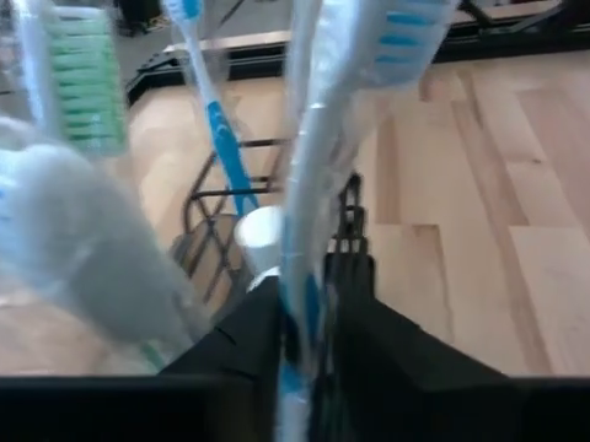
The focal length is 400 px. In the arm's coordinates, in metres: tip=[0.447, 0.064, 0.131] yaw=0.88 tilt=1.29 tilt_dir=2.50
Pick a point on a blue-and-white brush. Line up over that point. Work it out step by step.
Blue-and-white brush: pixel (305, 184)
Going straight down, the gripper lands at: (305, 294)
Gap right in the image ≈ 0.003 m
Gap up in the image ≈ -0.005 m (measured in the arm's xy plane; from this camera angle, the point appears above the landing spot)
Image right, in the arm's axes = (cos(yaw), sin(yaw)) = (cos(0.88), sin(0.88)) = (0.637, 0.771)
Image up, in the arm's axes = (-sin(yaw), cos(yaw)) = (-0.771, 0.637)
Move = gap right × image right + gap up × image up = 0.003 × (0.637, 0.771) + (-0.005) × (-0.771, 0.637) = (0.006, -0.001) m
Target = tip + move = (0.447, 0.064) + (0.006, -0.001) = (0.453, 0.063) m
Length of the move = √(0.006² + (-0.001)²) = 0.006 m
Lined up before moving (within 0.02 m)? 0.006 < 0.02, so yes
